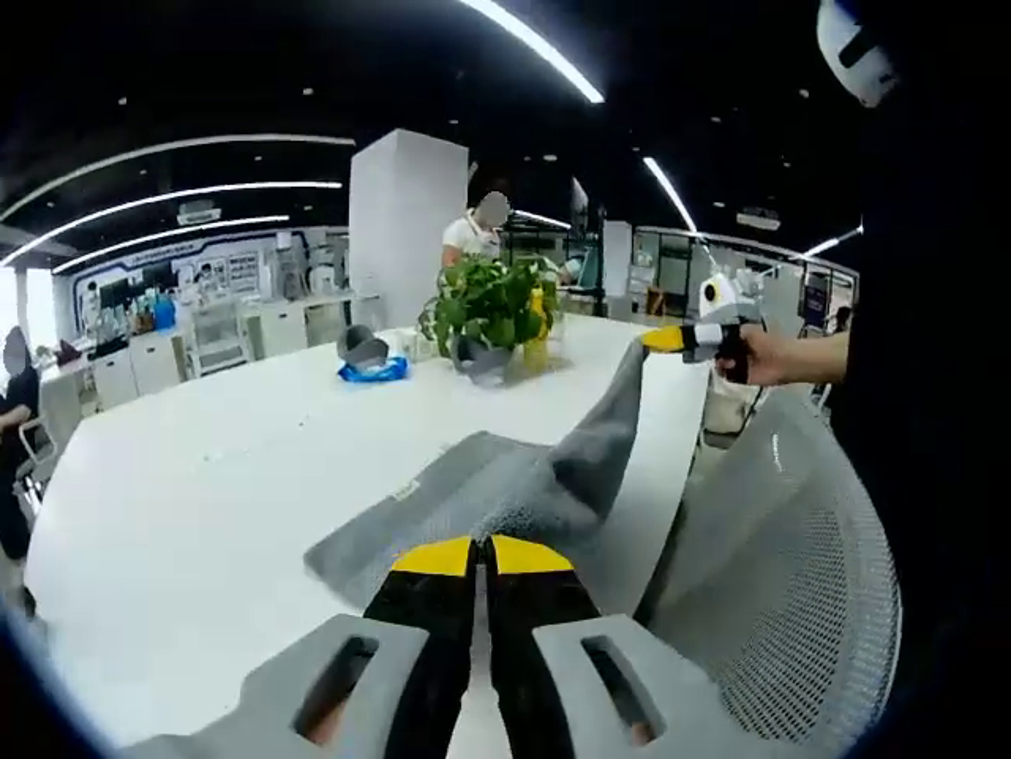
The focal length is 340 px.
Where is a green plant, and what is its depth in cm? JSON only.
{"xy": [482, 301], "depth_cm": 80.4}
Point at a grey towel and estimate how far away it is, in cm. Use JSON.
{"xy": [503, 486], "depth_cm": 41.0}
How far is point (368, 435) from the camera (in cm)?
53.3
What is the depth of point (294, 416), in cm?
58.0
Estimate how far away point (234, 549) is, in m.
0.259
